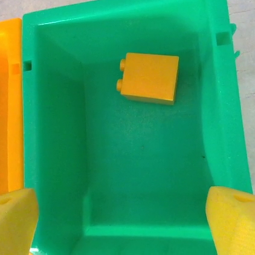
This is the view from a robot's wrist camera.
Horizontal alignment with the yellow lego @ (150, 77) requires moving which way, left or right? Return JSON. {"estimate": "right"}
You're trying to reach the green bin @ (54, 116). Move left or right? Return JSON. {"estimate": "left"}
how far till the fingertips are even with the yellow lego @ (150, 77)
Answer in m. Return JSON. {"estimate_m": 0.096}
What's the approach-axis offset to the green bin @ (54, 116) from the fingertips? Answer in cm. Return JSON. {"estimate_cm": 7.5}
